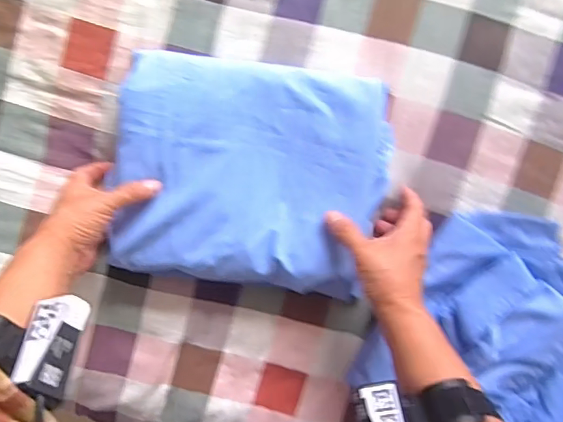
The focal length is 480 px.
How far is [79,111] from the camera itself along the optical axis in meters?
0.499

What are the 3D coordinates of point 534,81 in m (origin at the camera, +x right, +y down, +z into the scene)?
(0.260, -0.134, 0.494)

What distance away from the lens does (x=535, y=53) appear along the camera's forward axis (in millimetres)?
486

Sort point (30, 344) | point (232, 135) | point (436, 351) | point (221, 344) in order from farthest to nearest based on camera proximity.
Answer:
1. point (221, 344)
2. point (232, 135)
3. point (436, 351)
4. point (30, 344)

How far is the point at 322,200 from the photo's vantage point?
0.481 meters

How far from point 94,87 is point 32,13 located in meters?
0.096

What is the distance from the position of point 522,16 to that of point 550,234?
224mm

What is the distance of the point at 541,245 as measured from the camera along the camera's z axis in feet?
1.620

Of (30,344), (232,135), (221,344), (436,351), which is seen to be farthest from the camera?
(221,344)

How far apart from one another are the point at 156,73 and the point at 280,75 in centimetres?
12.2

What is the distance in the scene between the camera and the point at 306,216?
18.94 inches

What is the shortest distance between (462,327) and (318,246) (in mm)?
172

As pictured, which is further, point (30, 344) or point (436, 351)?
point (436, 351)

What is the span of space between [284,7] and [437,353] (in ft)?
1.197

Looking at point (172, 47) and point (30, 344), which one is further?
point (172, 47)

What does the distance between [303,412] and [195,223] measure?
24.2 centimetres

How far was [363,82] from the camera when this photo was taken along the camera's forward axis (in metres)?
0.476

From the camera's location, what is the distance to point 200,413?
53.2 centimetres

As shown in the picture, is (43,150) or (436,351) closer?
(436,351)

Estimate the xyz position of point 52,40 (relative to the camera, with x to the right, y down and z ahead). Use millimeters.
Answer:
(-235, -176, 494)

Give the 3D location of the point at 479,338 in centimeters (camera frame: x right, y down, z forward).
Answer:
(20.1, 13.0, 48.8)

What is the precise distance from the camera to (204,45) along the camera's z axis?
49.4 cm

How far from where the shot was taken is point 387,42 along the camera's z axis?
0.497m
